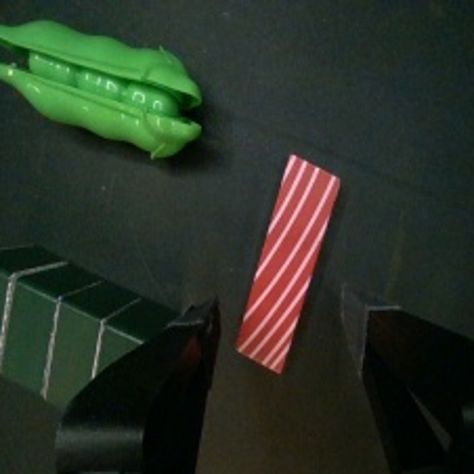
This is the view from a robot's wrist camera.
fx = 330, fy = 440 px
Can you estimate how wide the salmon actually is?
Answer:
24mm
Any idea how far the salmon at column 288, row 261 is from the green pea pod at column 114, row 89?
(A) 87mm
(B) 41mm
(C) 20mm
Answer:
A
